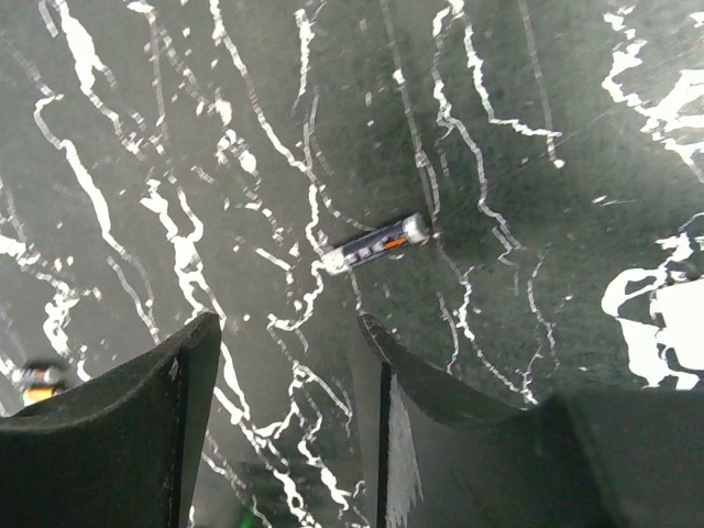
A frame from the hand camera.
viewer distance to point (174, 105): 18.9 centimeters
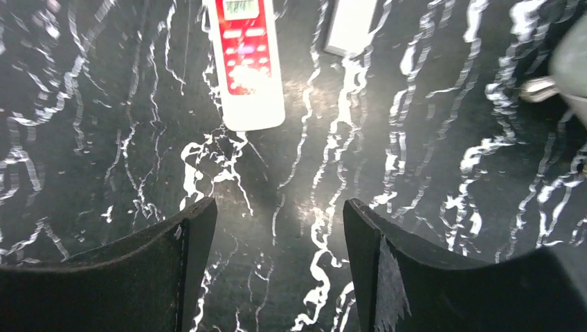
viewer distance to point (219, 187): 29.2 centimeters
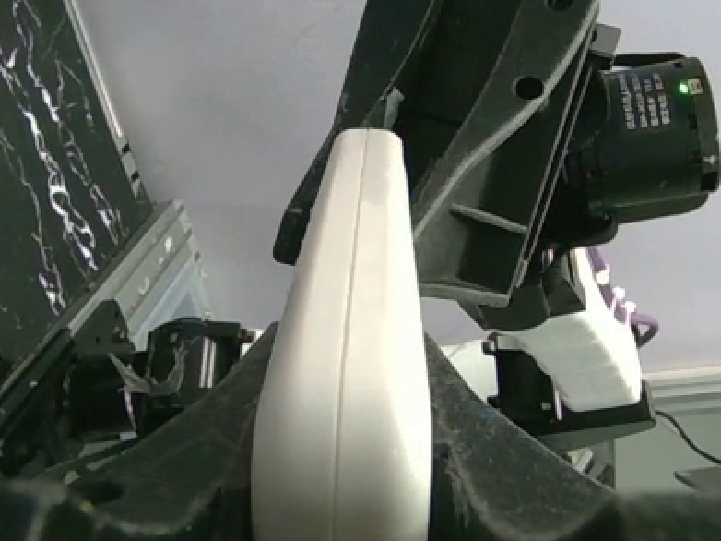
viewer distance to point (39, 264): 61.7 centimeters
